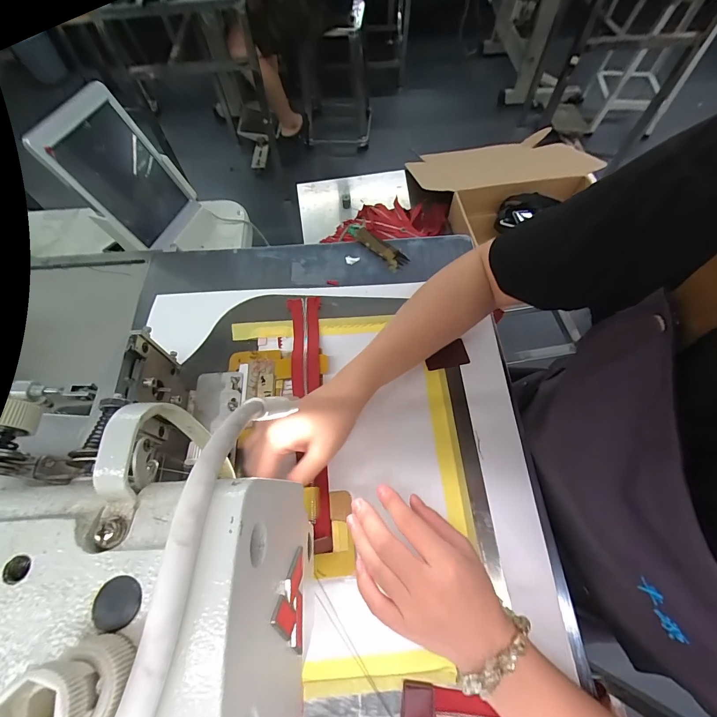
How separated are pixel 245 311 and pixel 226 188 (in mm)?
1445

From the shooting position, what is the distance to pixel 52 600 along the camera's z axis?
0.097 meters

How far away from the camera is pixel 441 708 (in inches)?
10.98

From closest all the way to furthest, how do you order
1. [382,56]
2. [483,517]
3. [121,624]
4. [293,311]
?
[121,624] → [483,517] → [293,311] → [382,56]

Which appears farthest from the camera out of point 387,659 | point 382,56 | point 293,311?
point 382,56

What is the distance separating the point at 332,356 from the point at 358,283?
4.66 inches

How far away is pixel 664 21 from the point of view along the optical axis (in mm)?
1763

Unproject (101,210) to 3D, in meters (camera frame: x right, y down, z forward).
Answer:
(-0.383, -0.220, 0.519)

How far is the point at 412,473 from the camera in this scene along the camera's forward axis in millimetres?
359

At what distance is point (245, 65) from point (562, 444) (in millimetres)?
1613

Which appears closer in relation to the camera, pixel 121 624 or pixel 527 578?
pixel 121 624

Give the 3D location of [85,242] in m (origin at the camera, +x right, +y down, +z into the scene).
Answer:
(-0.537, -0.228, 0.685)

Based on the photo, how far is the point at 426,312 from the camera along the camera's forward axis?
0.348m

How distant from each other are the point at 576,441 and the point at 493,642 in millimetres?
163

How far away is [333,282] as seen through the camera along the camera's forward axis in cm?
47.2

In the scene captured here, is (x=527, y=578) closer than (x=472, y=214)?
Yes

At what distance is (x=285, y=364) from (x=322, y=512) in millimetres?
167

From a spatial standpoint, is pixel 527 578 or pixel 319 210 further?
pixel 319 210

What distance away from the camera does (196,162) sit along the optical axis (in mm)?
1547

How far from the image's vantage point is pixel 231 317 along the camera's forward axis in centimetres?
44.7

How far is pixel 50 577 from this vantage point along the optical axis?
0.326ft

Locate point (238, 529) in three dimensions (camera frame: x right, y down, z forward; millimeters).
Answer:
(-37, 53, 108)

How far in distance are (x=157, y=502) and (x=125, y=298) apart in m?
0.457
